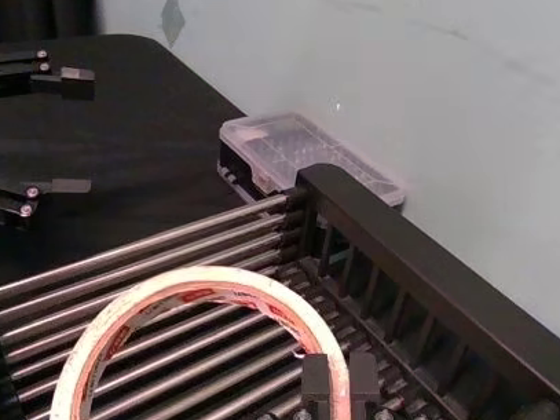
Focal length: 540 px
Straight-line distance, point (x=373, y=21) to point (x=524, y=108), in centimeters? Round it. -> 15
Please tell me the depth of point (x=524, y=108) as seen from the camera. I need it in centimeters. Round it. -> 32
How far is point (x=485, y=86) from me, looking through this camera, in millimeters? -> 340
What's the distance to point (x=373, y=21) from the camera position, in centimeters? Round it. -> 41
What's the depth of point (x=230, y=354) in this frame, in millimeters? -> 331
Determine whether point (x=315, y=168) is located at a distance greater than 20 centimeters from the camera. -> yep
